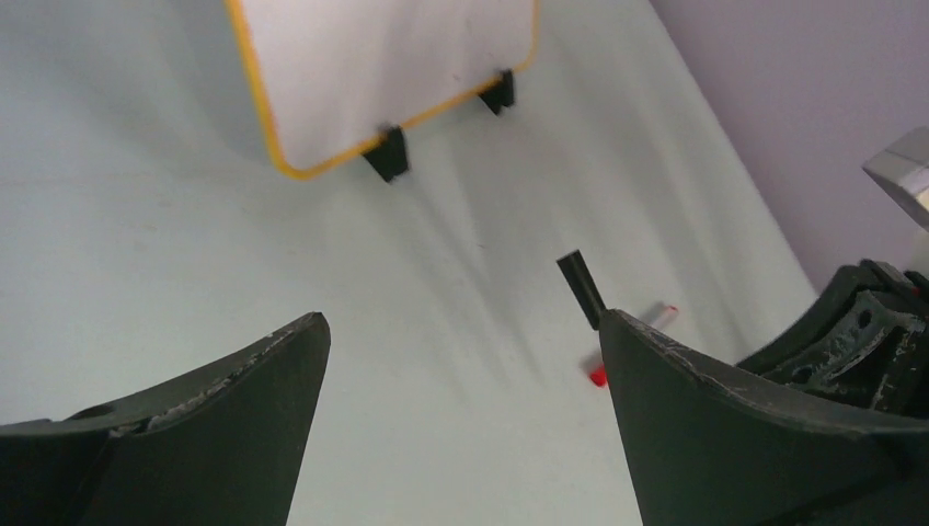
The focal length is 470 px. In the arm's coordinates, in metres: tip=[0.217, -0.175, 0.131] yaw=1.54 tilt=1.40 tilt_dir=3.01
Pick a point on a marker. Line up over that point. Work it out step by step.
Marker: pixel (663, 318)
Spot straight below the gripper: (331, 402)
Gap right in the picture ~ 0.286 m
Gap up in the picture ~ 0.106 m
Picture right, in the arm's axes = (cos(yaw), sin(yaw)) = (cos(1.54), sin(1.54)) = (0.031, 1.000)
Picture up, in the arm's axes = (-sin(yaw), cos(yaw)) = (-1.000, 0.031)
Move = gap right * picture right + gap up * picture up = 0.286 * (0.031, 1.000) + 0.106 * (-1.000, 0.031) = (-0.097, 0.289) m
New position = tip + move = (0.217, -0.175) + (-0.097, 0.289) = (0.120, 0.114) m
Length of the move = sqrt((-0.097)**2 + 0.289**2) = 0.305 m
Lined up before moving (within 0.02 m)? 0.305 >= 0.02, so no
